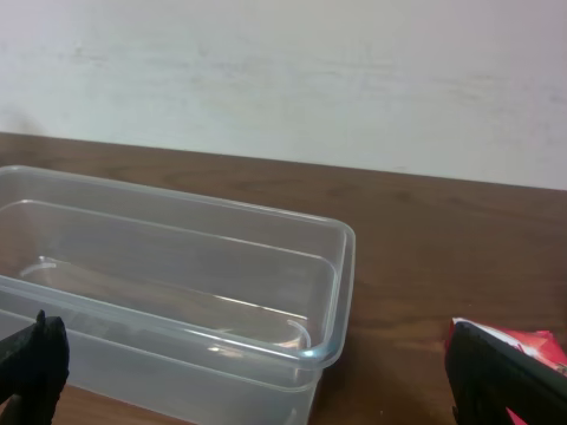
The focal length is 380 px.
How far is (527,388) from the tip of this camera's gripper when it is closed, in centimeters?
5.6

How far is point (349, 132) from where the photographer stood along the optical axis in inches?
22.88

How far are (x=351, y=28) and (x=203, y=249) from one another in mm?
367

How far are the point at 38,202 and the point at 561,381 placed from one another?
0.377m

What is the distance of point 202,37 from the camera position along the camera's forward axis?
537 mm

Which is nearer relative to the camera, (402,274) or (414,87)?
(402,274)

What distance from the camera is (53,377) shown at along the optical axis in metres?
0.086

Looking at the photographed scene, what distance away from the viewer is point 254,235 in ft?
1.002

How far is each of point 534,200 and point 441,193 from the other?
12.9 centimetres

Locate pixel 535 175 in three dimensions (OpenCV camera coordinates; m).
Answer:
(0.367, -0.054, 0.582)

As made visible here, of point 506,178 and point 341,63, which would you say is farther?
point 506,178

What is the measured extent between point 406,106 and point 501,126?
133 millimetres

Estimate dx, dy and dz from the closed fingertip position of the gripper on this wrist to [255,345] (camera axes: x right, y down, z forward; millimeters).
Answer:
(-6, 29, 88)

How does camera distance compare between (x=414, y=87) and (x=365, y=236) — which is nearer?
(x=365, y=236)

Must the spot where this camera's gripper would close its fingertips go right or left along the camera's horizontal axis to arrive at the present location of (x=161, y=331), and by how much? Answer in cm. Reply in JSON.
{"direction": "left", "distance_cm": 5.5}

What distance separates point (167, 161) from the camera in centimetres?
59.6

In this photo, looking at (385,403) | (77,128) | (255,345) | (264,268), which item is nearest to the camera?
(255,345)

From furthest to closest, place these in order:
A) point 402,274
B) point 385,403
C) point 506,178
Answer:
point 506,178, point 402,274, point 385,403

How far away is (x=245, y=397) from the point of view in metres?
0.215

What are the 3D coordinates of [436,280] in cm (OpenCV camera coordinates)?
(15.3, 6.8, 39.6)

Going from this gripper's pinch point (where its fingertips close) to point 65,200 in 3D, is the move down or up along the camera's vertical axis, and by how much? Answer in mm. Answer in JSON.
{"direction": "up", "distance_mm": 45}

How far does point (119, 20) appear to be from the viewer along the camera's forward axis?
540 millimetres

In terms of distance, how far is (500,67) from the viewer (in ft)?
1.690

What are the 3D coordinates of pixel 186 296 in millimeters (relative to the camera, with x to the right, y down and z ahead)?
(-89, 77, 345)

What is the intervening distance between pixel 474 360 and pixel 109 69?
25.03 inches

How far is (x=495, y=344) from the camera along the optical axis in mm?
83

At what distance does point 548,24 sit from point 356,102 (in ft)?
0.790
